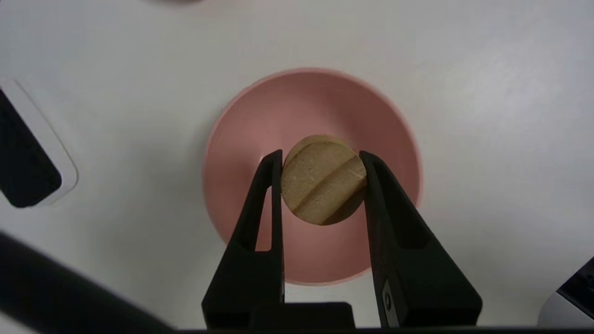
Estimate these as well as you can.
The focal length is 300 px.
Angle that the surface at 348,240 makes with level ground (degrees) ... 67
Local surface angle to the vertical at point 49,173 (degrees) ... 84
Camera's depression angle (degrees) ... 79
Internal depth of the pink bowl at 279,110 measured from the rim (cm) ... 5.9
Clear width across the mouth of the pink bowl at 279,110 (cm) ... 13.9
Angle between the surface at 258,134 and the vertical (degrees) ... 38
